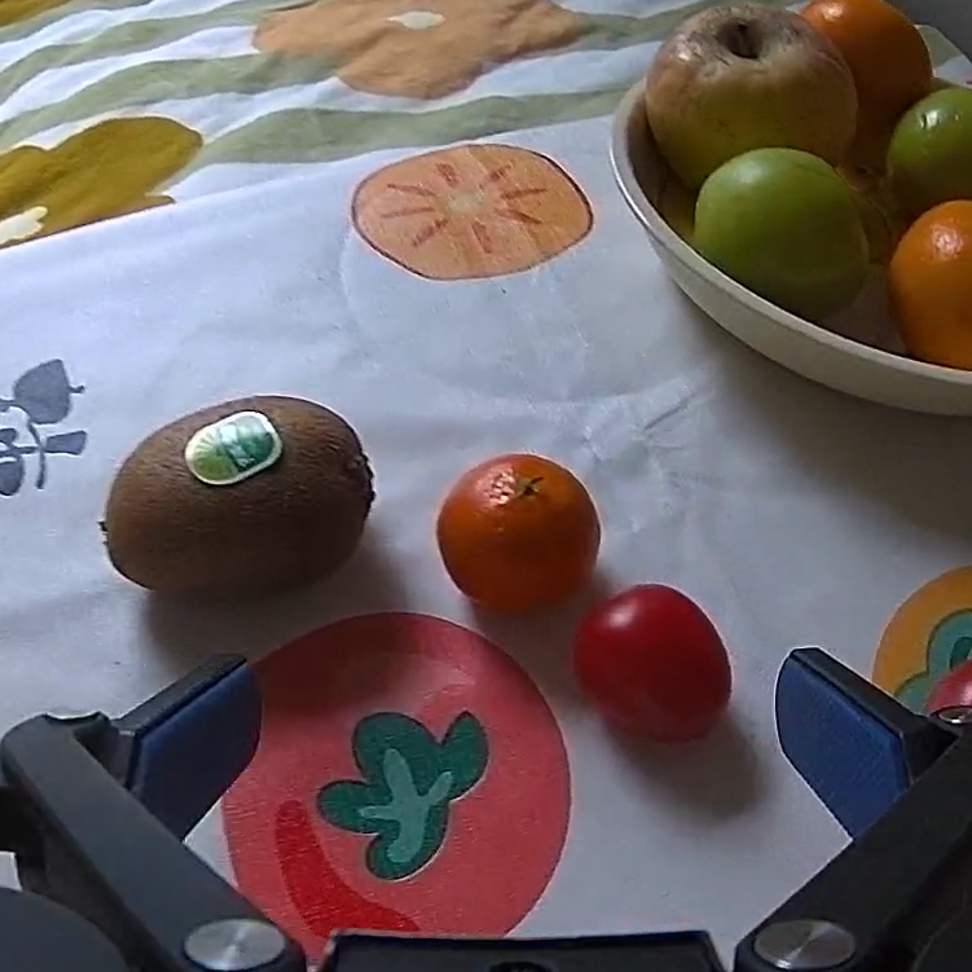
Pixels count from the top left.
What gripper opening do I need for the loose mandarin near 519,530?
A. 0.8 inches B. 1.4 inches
B

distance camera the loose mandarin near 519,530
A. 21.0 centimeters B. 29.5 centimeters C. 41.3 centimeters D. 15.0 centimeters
A

